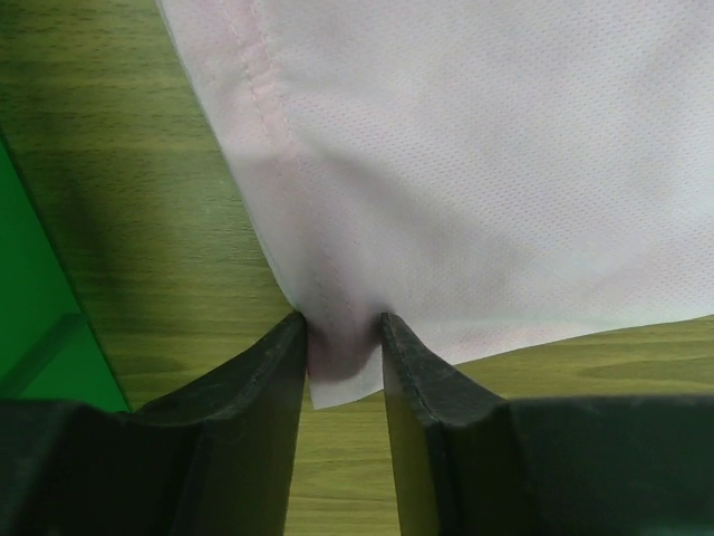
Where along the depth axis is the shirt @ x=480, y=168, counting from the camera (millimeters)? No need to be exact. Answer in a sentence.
By my estimate, the shirt @ x=480, y=168 is 119 mm from the camera.
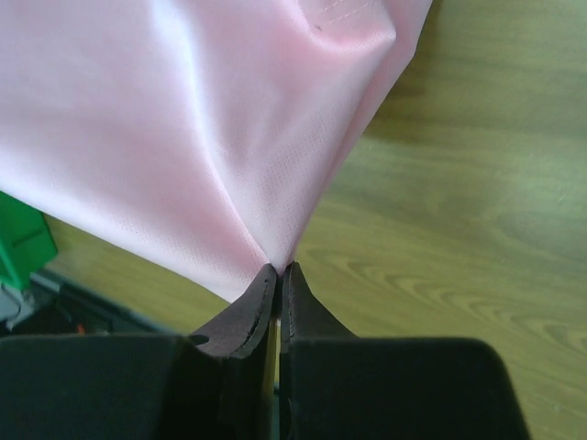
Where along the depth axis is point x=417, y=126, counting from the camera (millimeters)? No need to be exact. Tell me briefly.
By my estimate, point x=417, y=126 is 215 mm from the camera.
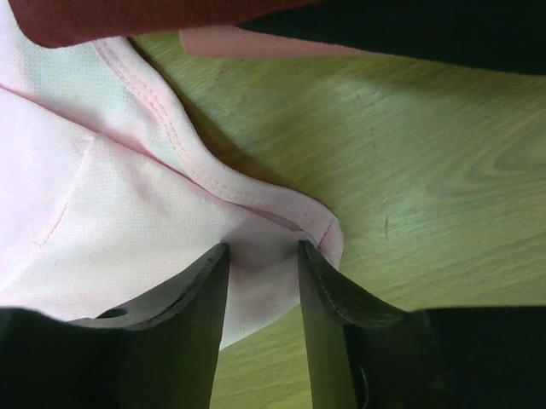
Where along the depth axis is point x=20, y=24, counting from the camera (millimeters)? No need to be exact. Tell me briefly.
By my estimate, point x=20, y=24 is 96 mm from the camera.
